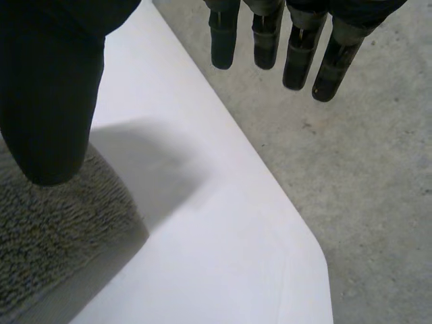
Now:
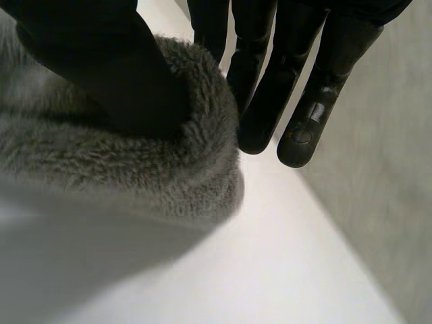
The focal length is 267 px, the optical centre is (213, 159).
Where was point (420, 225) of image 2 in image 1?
[336, 133]
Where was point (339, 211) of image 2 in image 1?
[256, 125]
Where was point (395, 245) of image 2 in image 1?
[311, 157]
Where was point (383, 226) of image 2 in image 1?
[300, 138]
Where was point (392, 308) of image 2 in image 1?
[306, 223]
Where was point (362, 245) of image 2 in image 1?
[279, 161]
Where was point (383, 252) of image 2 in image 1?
[299, 167]
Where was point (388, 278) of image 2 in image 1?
[304, 193]
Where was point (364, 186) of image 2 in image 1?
[281, 93]
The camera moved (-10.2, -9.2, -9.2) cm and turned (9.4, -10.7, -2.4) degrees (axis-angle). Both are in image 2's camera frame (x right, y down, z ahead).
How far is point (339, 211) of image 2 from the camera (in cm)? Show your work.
In image 1: (256, 125)
Lens distortion: small
With the camera's turn undone = (256, 125) rotated by (-9.4, 10.7, 2.4) degrees = (310, 172)
Parallax in y = 172 - 211 = -39 px
Pixels from centre = 172 - 159 = 13 px
Depth = (focal length · move down - pixels from centre · move ahead) / parallax = (267 · (-9.2) - 13 · (-9.2)) / (-39) = (-2456.4 - (-119.6)) / (-39) = -2336.8 / (-39) = 59.9 cm
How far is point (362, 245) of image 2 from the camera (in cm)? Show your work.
In image 1: (279, 161)
Lens distortion: small
With the camera's turn undone = (279, 161) rotated by (-9.4, 10.7, 2.4) degrees = (336, 211)
Parallax in y = 211 - 245 = -34 px
Pixels from centre = 211 - 159 = 52 px
Depth = (focal length · move down - pixels from centre · move ahead) / parallax = (267 · (-9.2) - 52 · (-9.2)) / (-34) = (-2456.4 - (-478.4)) / (-34) = -1978 / (-34) = 58.2 cm
